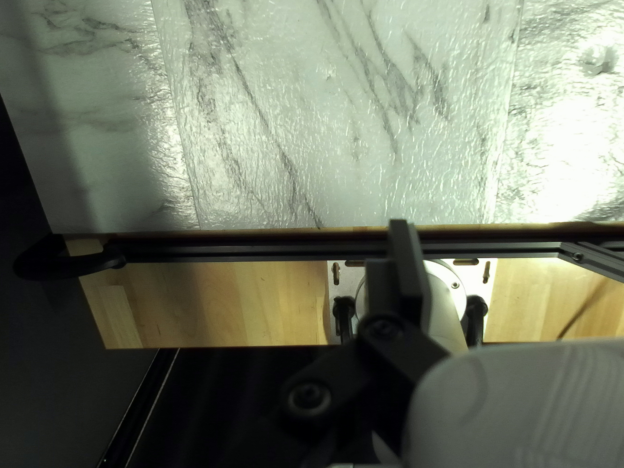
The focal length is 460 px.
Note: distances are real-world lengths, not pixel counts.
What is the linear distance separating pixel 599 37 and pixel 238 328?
18.75 inches

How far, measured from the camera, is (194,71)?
1.417ft

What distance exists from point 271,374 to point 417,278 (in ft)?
2.893

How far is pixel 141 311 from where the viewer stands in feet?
1.909

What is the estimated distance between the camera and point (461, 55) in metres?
0.405

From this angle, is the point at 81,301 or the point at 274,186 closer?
the point at 274,186

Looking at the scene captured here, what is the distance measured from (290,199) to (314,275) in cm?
9.9

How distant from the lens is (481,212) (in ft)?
1.562

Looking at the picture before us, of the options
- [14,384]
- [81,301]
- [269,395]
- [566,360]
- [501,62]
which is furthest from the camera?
[269,395]

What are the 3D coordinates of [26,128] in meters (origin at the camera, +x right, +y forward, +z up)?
(-0.265, 0.471, 0.098)

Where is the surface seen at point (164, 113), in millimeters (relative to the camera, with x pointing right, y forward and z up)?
(-135, 453, 110)

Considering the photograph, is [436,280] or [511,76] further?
[436,280]

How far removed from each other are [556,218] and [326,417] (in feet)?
1.493

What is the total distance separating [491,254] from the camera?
18.95 inches

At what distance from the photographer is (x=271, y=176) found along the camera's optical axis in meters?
0.475

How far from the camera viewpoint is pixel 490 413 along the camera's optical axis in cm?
7.0

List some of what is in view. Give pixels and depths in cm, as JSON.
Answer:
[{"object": "black frame rail", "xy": [258, 243], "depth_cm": 50.5}, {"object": "wooden strip", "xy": [212, 306], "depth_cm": 57.0}]

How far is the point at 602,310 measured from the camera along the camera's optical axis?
0.532 m
